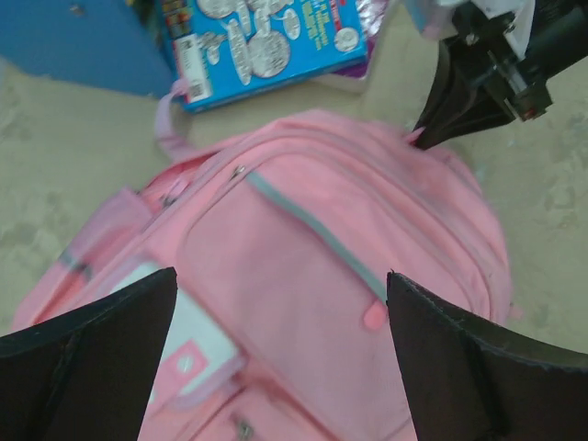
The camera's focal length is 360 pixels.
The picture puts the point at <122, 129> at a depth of forty centimetres.
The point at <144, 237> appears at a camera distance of thirty centimetres.
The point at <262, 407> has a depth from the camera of twenty-six centimetres.
